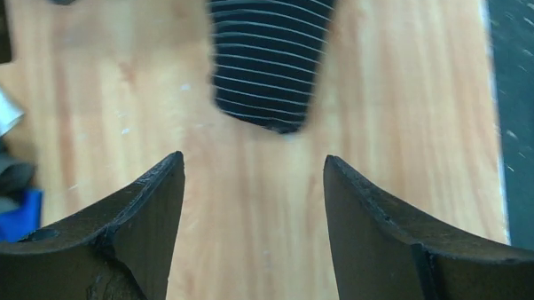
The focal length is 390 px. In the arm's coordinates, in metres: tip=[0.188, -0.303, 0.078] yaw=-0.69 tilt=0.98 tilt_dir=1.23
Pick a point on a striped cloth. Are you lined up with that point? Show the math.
Striped cloth: pixel (270, 23)
Going straight down, the gripper lands at: (305, 152)
Error right in the picture ≈ -0.005 m
Error up in the picture ≈ 0.061 m
Picture right, in the arm's axes = (cos(yaw), sin(yaw)) = (cos(-0.69), sin(-0.69)) = (0.771, -0.637)
Picture up, in the arm's axes = (-sin(yaw), cos(yaw)) = (0.637, 0.771)
Move = error right · picture right + error up · picture up = -0.005 · (0.771, -0.637) + 0.061 · (0.637, 0.771) = (0.035, 0.050) m
Goal = tip + move = (0.188, -0.303) + (0.035, 0.050) = (0.223, -0.253) m
Distance to move = √(0.035² + 0.050²) = 0.061 m
Lined up (within 0.02 m)? 0.061 ≥ 0.02, so no
